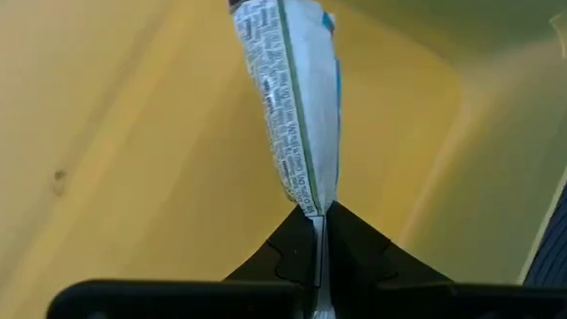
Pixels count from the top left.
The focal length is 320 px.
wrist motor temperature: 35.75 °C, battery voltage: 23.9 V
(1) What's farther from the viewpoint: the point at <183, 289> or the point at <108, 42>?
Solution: The point at <108, 42>.
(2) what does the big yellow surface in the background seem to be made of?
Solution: it looks like smooth plastic.
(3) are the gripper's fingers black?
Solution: yes, they're black
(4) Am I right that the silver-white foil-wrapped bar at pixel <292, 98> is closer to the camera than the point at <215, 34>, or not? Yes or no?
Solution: Yes.
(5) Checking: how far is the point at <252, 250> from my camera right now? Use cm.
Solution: 15.9cm.
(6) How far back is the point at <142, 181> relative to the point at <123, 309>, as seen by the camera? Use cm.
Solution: 12.0cm.
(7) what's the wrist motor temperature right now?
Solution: the wrist motor is at 35.75 °C.
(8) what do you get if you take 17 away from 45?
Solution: 45 minus 17 is 28.
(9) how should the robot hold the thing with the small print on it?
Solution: gently, without squeezing too hard
